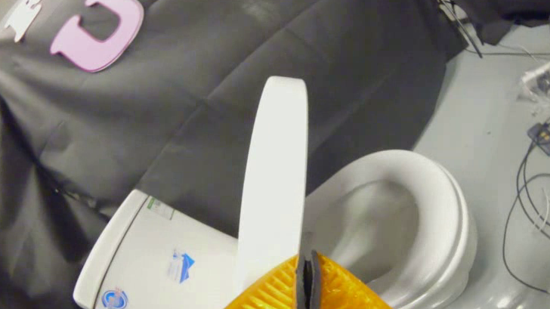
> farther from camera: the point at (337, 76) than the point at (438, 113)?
no
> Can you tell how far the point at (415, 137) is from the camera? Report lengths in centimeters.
79.9 centimeters
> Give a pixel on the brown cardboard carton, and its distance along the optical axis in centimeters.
I can't see the brown cardboard carton here.
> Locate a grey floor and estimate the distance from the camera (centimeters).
(486, 107), 62.1 centimeters
